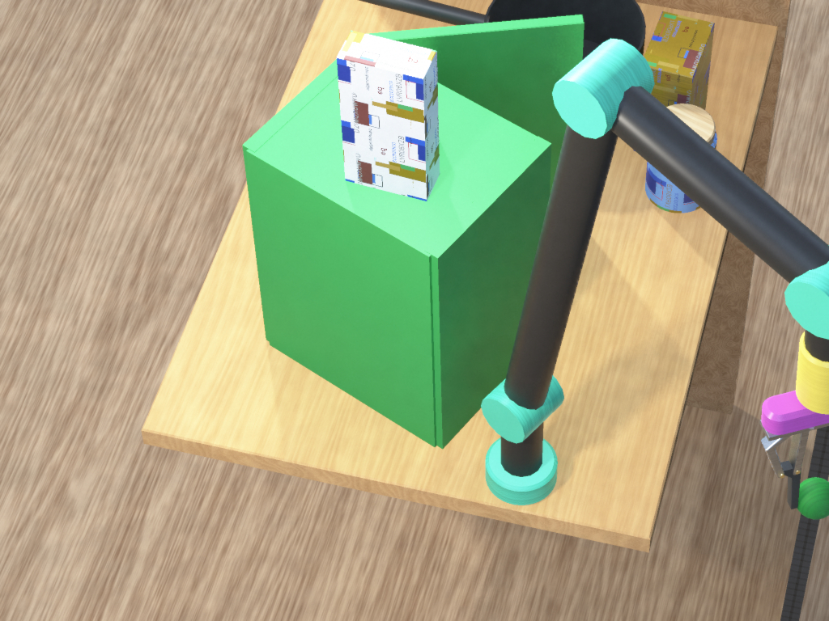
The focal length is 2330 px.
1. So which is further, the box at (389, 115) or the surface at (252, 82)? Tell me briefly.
Farther: the surface at (252, 82)
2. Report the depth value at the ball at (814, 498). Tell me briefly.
Roughly 7.1 feet from the viewpoint.
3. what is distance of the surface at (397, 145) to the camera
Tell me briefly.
Roughly 7.7 feet.
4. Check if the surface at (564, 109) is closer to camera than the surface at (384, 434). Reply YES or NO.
YES.
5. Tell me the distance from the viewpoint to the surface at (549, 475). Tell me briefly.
Depth: 8.4 feet.
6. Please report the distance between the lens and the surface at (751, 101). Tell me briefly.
The depth is 9.6 feet.
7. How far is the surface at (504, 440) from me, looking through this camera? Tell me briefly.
Its depth is about 8.2 feet.
